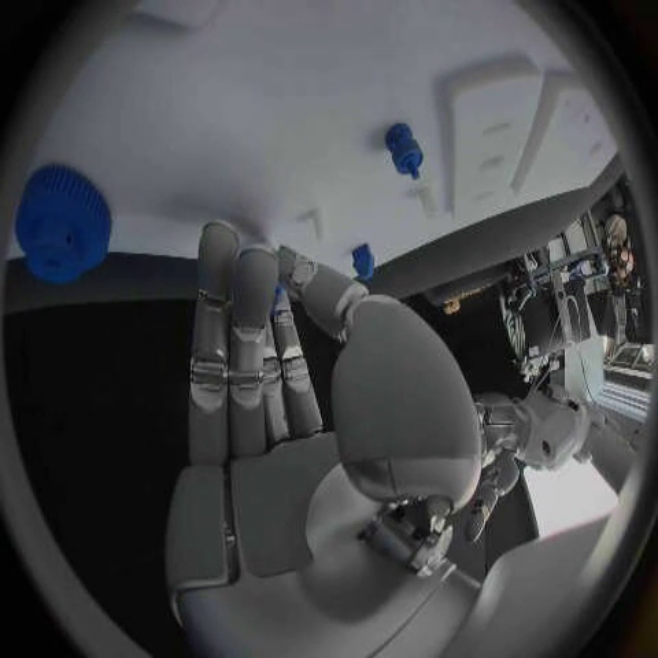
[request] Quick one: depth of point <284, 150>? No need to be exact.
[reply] 6 centimetres, roughly.
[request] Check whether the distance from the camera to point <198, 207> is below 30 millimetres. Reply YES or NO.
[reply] NO.
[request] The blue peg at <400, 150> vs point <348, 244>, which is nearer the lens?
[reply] The blue peg at <400, 150>.
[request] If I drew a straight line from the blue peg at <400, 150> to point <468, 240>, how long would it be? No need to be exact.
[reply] Roughly 23 centimetres.
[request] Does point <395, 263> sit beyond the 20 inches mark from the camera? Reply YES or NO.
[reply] NO.
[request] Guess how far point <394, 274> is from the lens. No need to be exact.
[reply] 31 centimetres from the camera.
